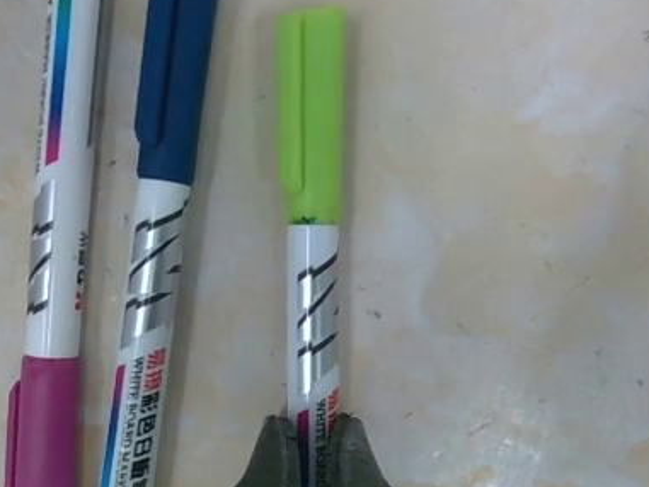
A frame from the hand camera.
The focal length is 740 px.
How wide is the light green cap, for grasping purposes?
1.2 cm
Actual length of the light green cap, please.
3.8 cm
